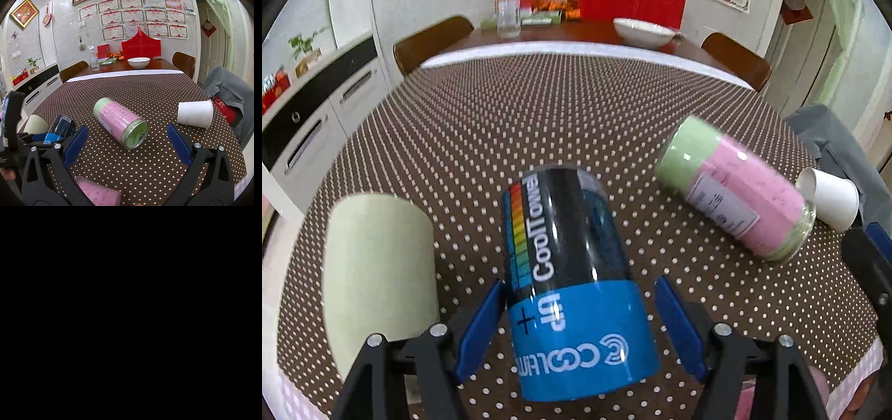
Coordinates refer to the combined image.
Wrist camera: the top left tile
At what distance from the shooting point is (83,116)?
0.991 ft

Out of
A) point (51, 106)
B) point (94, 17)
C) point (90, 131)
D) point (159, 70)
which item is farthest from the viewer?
point (94, 17)

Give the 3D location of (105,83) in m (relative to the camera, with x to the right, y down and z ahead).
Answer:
(-0.112, -0.103, 0.503)

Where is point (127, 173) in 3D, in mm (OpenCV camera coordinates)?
(0, 135, 153)

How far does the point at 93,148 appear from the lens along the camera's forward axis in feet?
0.672

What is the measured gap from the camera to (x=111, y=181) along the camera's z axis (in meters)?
0.140

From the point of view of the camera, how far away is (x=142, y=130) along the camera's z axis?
198mm

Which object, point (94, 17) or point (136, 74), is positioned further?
point (94, 17)

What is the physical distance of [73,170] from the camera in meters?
0.154

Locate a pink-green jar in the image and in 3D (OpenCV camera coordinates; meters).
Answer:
(122,122), at (-0.008, 0.036, 0.181)

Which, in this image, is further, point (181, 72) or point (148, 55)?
point (148, 55)

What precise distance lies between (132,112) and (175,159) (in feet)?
0.446

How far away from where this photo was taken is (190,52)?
1.011m

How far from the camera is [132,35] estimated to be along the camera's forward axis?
0.997m

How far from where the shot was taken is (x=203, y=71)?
1.730m

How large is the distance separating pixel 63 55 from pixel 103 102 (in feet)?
4.932

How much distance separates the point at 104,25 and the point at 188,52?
3.817 feet

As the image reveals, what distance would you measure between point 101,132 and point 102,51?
104.4cm
